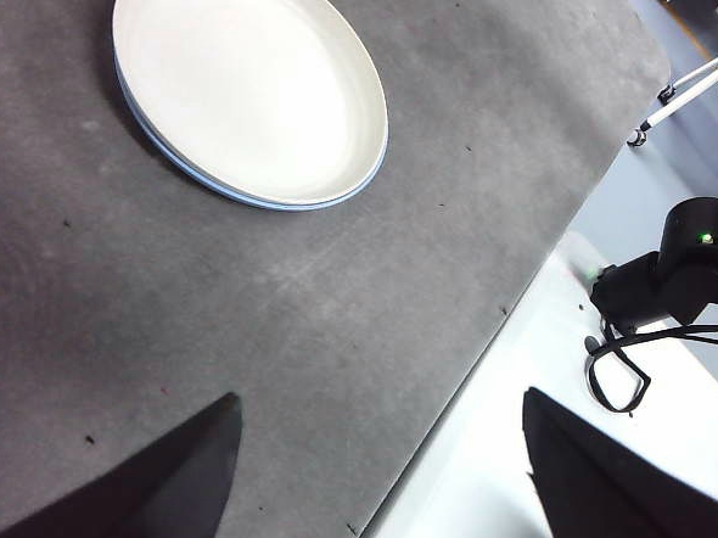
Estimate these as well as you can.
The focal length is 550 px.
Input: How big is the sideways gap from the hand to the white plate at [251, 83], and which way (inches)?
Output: About 4.0 in left, I think.
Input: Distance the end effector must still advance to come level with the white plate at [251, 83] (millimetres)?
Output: 334 mm forward.
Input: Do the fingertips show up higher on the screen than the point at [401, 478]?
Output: Yes.
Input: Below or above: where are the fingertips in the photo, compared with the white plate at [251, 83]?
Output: The fingertips appear below the white plate at [251, 83] in the photo.
